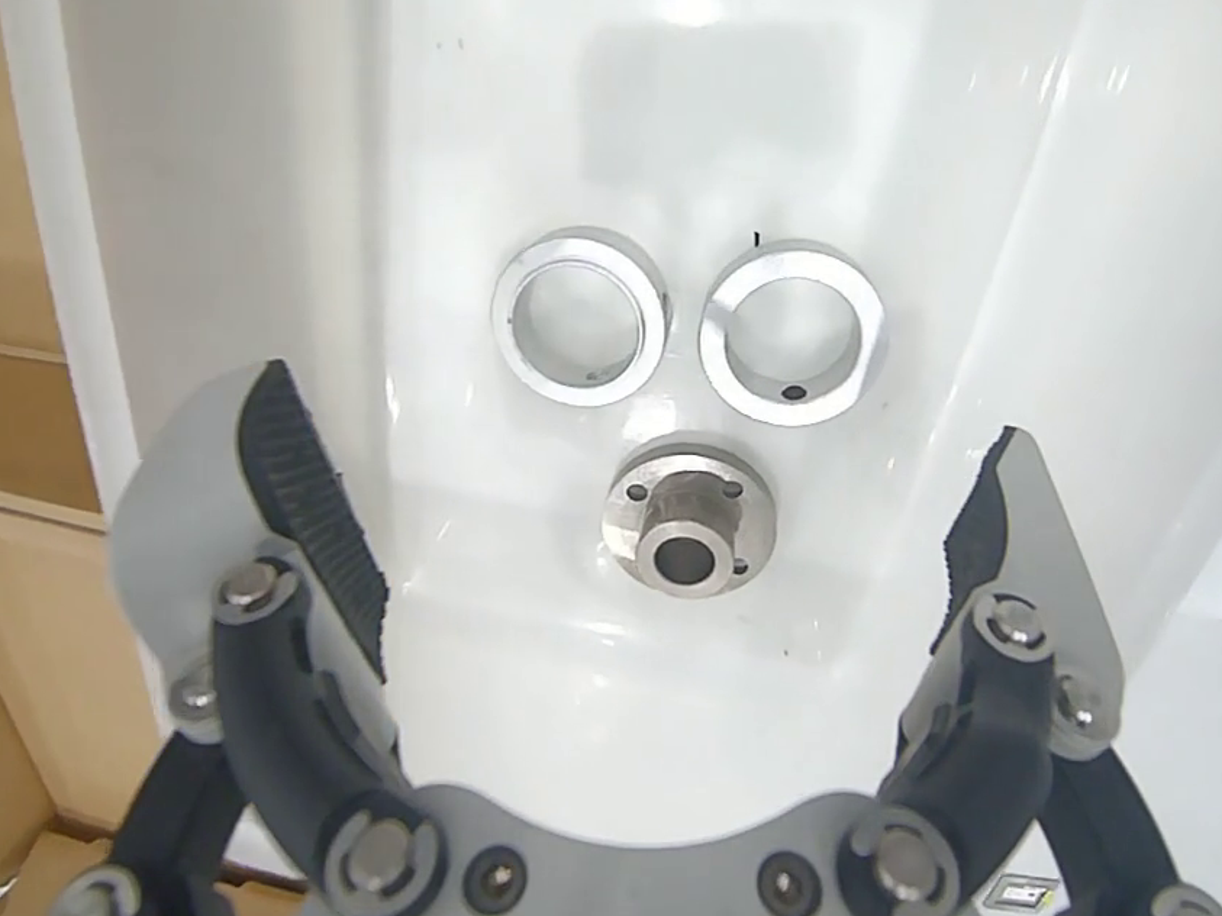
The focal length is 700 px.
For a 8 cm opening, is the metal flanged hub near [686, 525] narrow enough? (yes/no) yes
